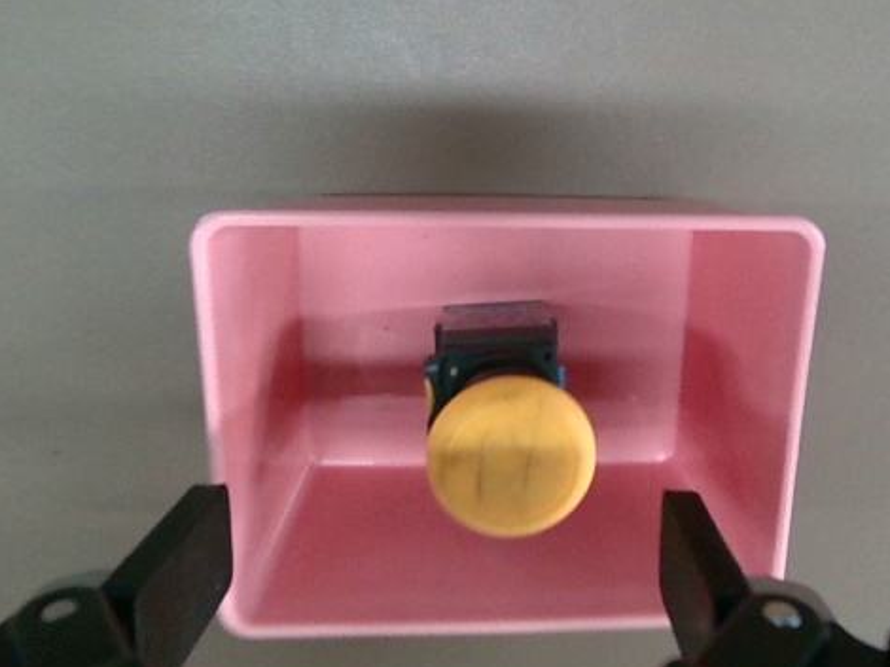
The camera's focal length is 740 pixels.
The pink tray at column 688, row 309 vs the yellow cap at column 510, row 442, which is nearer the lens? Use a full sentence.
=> When the pink tray at column 688, row 309 and the yellow cap at column 510, row 442 are compared by distance to the camera, the closer is the yellow cap.
